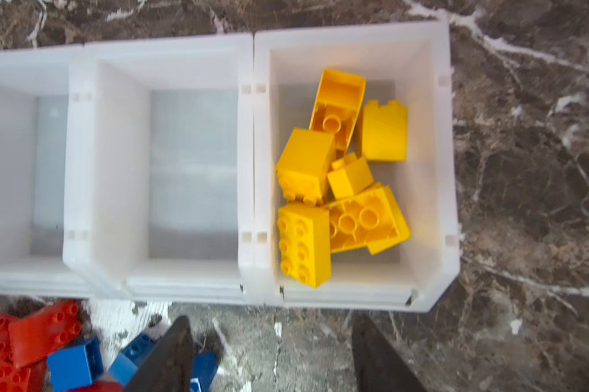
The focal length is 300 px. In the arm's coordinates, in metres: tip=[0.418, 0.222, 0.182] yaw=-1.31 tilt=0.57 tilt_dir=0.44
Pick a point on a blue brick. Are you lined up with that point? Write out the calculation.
Blue brick: pixel (205, 365)
Where the gripper would land: (290, 254)
Gap right in the picture ≈ -0.072 m
Gap up in the picture ≈ -0.092 m
Picture right, in the arm's axes = (cos(yaw), sin(yaw)) = (cos(-1.31), sin(-1.31)) = (0.258, -0.966)
Picture up, in the arm's axes = (-sin(yaw), cos(yaw)) = (0.966, 0.258)
Move = gap right · picture right + gap up · picture up = -0.072 · (0.258, -0.966) + (-0.092) · (0.966, 0.258) = (-0.107, 0.046) m
Goal = tip + move = (0.418, 0.222) + (-0.107, 0.046) = (0.311, 0.268) m
Length of the move = √((-0.107)² + 0.046²) = 0.116 m
Lined up (within 0.02 m)? 0.116 ≥ 0.02, so no
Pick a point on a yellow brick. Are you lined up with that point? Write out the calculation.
Yellow brick: pixel (304, 221)
Where the gripper would land: (290, 254)
Gap right in the picture ≈ 0.010 m
Gap up in the picture ≈ 0.022 m
Picture right, in the arm's axes = (cos(yaw), sin(yaw)) = (cos(-1.31), sin(-1.31)) = (0.258, -0.966)
Picture up, in the arm's axes = (-sin(yaw), cos(yaw)) = (0.966, 0.258)
Move = gap right · picture right + gap up · picture up = 0.010 · (0.258, -0.966) + 0.022 · (0.966, 0.258) = (0.024, -0.004) m
Goal = tip + move = (0.418, 0.222) + (0.024, -0.004) = (0.442, 0.218) m
Length of the move = √(0.024² + (-0.004)²) = 0.024 m
Lined up (within 0.02 m)? 0.024 ≥ 0.02, so no
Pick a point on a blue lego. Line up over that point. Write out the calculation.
Blue lego: pixel (76, 367)
Where the gripper would land: (290, 254)
Gap right in the picture ≈ -0.190 m
Gap up in the picture ≈ -0.103 m
Picture right, in the arm's axes = (cos(yaw), sin(yaw)) = (cos(-1.31), sin(-1.31)) = (0.258, -0.966)
Picture up, in the arm's axes = (-sin(yaw), cos(yaw)) = (0.966, 0.258)
Move = gap right · picture right + gap up · picture up = -0.190 · (0.258, -0.966) + (-0.103) · (0.966, 0.258) = (-0.149, 0.157) m
Goal = tip + move = (0.418, 0.222) + (-0.149, 0.157) = (0.269, 0.379) m
Length of the move = √((-0.149)² + 0.157²) = 0.216 m
Lined up to begin with (within 0.02 m)? 0.216 ≥ 0.02, so no
